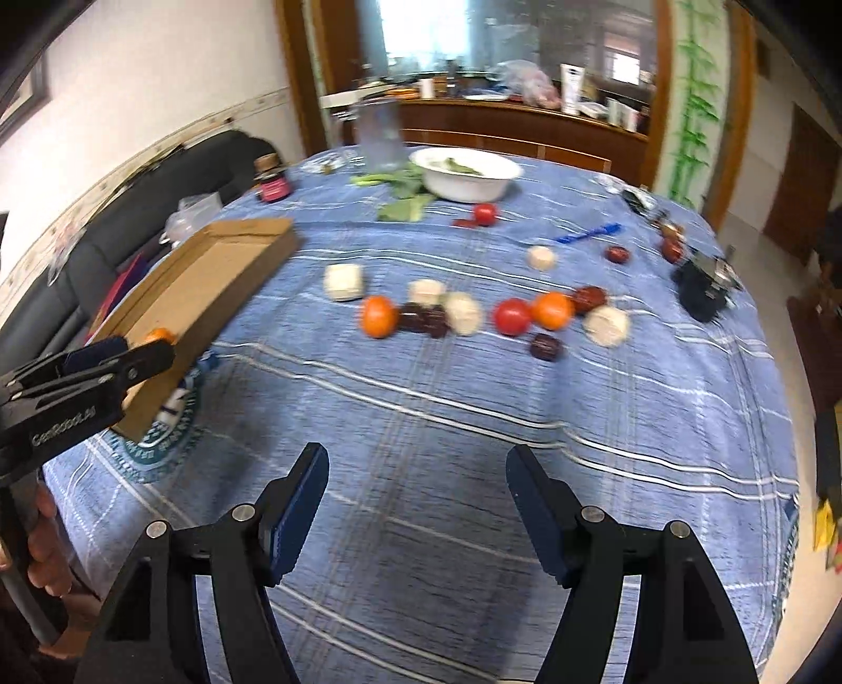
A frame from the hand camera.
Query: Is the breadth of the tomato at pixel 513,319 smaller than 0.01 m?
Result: No
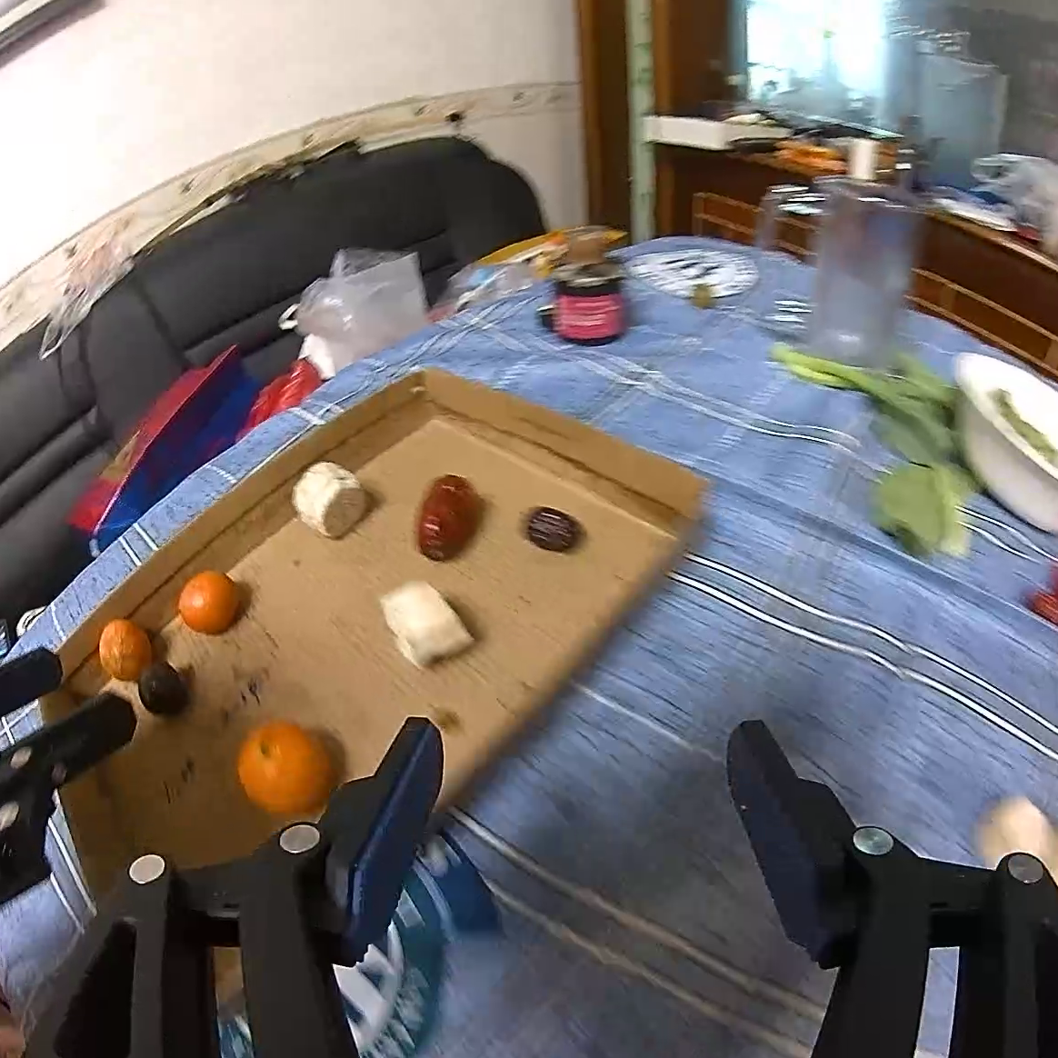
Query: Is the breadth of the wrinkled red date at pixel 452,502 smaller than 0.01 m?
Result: No
